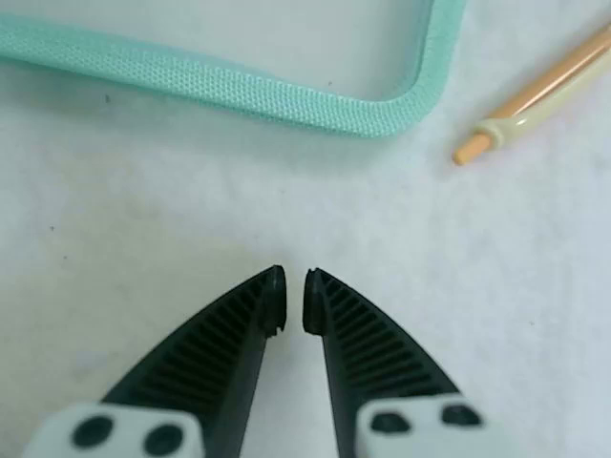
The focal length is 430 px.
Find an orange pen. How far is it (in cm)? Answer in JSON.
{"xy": [535, 91], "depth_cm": 16.8}
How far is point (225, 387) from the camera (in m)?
0.089
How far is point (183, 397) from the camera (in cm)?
8.5
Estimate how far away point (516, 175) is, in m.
0.172
